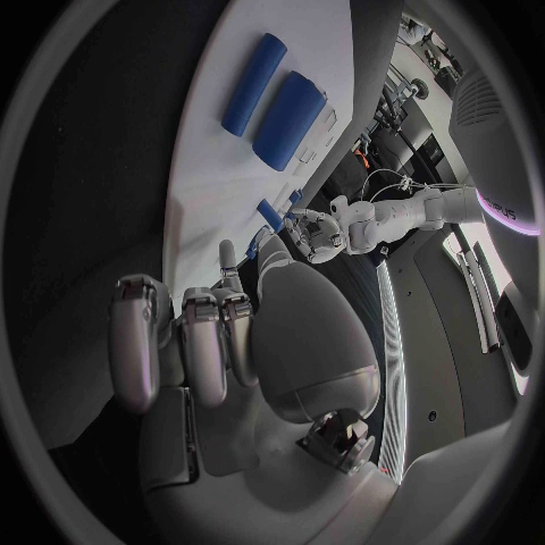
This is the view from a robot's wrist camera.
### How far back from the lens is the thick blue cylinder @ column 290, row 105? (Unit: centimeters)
8.0 centimeters

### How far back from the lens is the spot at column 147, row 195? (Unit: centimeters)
6.9 centimeters

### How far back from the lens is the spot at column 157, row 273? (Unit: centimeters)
12.4 centimeters

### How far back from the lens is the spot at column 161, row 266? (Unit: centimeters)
12.4 centimeters

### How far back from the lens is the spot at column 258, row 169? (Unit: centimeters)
14.9 centimeters

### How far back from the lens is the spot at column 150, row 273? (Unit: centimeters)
11.3 centimeters

